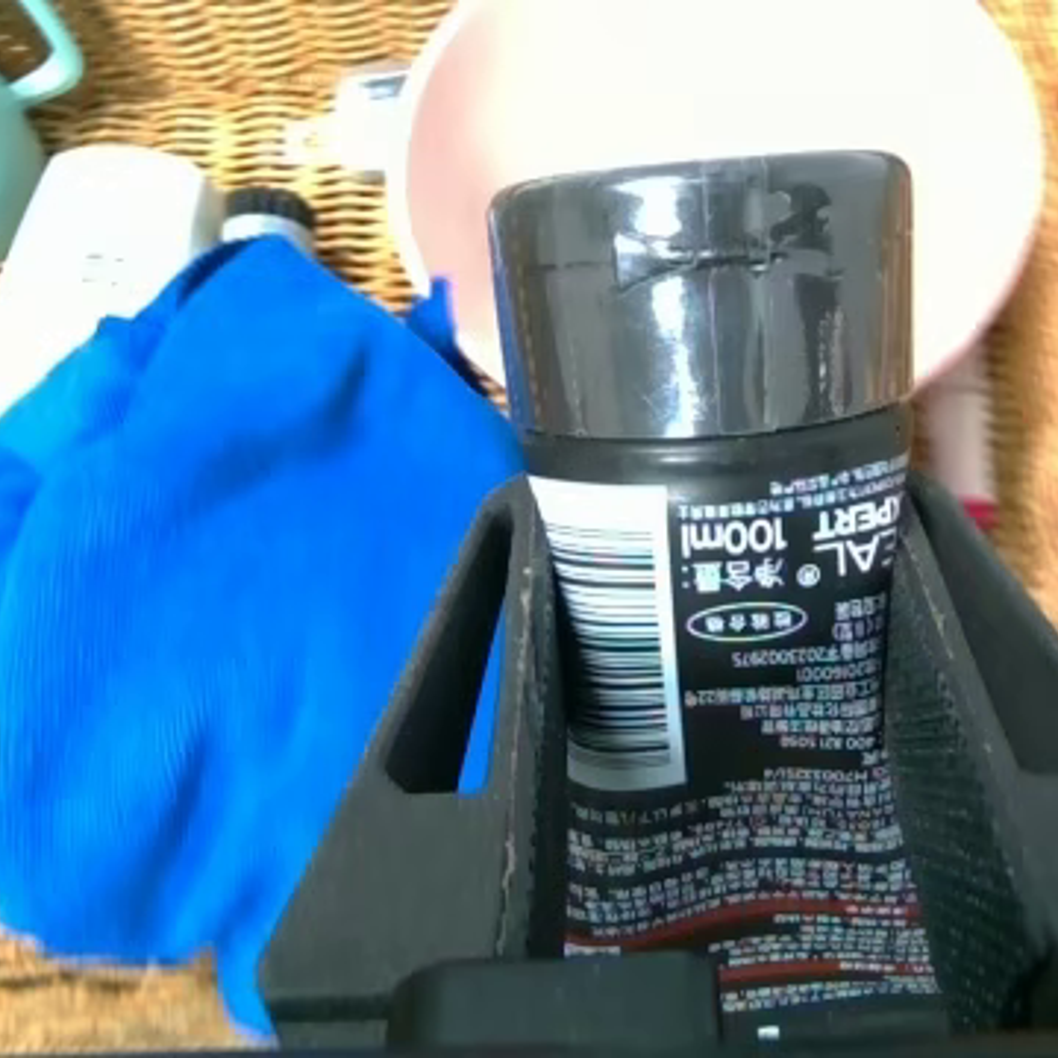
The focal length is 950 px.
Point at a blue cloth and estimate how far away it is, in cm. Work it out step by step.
Location: (230, 480)
Edge pixels: (35, 935), (328, 274)
Size in pixels = √((328 - 35)² + (935 - 274)²) = 723 px
Physical size ≈ 14.1 cm
Distance = focal length · physical size / size in pixels = 950 · 14.1 / 723 = 18.5 cm
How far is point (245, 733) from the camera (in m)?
0.171
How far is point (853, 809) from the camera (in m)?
0.112
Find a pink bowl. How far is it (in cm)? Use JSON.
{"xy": [559, 86], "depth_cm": 27.4}
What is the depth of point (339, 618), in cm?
17.9
